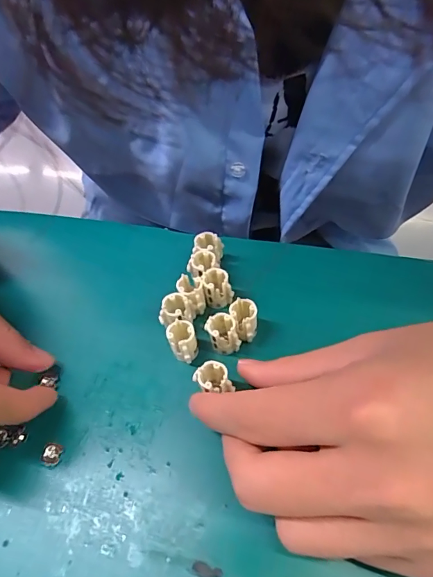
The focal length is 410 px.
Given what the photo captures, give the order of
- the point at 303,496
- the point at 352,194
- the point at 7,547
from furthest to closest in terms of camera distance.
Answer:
the point at 352,194 > the point at 7,547 > the point at 303,496

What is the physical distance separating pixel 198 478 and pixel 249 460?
4.5cm

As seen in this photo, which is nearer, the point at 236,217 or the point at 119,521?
the point at 119,521

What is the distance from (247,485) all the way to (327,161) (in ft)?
0.723

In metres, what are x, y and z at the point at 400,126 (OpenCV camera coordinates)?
(0.113, -0.100, 0.254)

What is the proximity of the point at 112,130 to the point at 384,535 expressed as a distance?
0.980 ft

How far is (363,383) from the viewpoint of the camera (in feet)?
0.434

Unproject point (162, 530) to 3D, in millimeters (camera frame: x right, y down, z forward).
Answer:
(-24, 105, 178)

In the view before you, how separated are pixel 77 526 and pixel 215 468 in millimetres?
65

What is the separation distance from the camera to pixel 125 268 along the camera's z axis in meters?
0.262

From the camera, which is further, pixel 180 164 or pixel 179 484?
pixel 180 164

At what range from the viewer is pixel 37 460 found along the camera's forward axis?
0.198 m

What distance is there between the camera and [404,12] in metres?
0.209

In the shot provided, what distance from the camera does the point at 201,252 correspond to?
24.1 centimetres

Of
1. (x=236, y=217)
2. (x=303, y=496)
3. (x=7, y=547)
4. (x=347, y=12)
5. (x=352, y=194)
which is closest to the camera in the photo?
(x=303, y=496)

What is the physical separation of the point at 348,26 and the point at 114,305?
0.674 ft

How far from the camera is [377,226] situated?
0.336 m

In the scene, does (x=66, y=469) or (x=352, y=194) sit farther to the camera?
(x=352, y=194)

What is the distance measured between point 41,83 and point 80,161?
7.8cm

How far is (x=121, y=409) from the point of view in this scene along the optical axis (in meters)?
0.211

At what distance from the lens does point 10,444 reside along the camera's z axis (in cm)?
20.4

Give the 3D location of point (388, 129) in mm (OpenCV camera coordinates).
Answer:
(107, -100, 258)

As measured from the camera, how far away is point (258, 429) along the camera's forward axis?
15.5 cm
